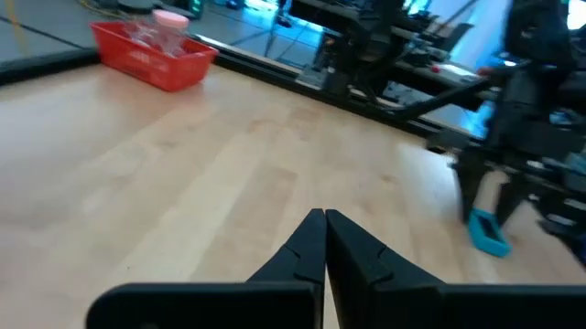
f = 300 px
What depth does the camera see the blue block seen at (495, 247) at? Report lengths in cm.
32.7 centimetres.
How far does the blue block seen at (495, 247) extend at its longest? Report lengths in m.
0.060 metres.
